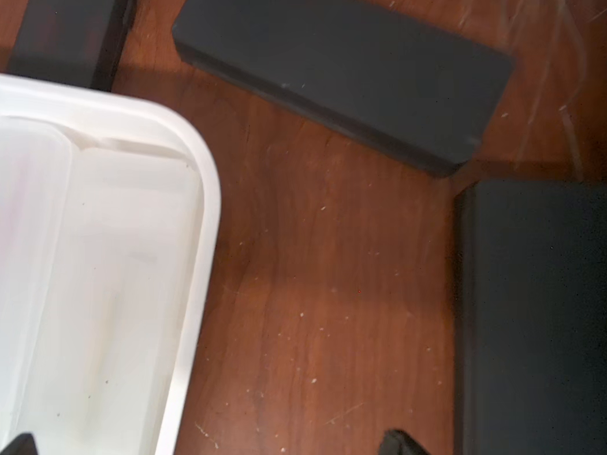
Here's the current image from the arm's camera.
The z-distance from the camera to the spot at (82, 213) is 0.201 metres.
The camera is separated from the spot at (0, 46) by 0.258 metres.
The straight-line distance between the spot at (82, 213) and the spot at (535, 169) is 0.267 metres.
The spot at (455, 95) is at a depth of 0.251 metres.
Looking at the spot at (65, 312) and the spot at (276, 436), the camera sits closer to the spot at (65, 312).
